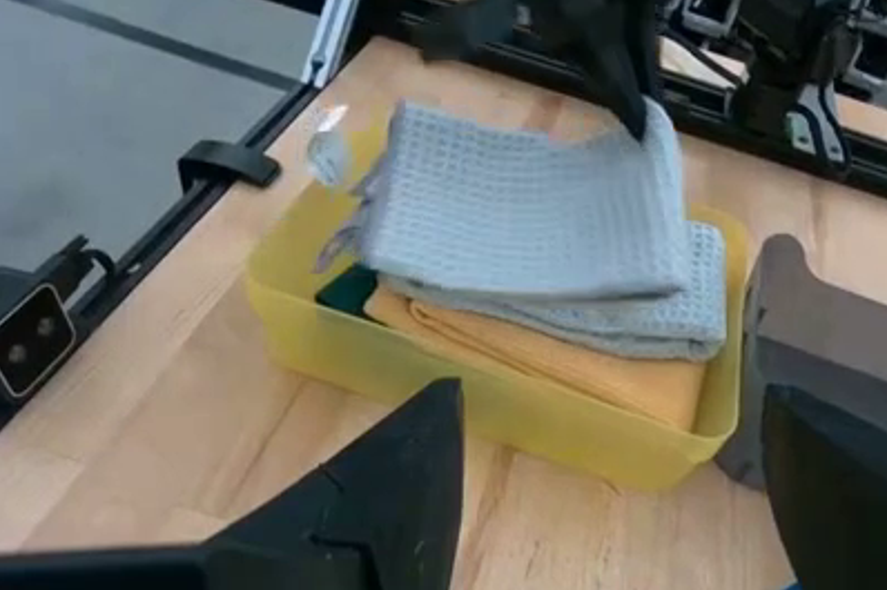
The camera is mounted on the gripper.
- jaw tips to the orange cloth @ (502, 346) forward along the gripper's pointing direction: 9.7in
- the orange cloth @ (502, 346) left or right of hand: left
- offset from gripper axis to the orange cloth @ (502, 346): 1.5in to the left and 4.1in down
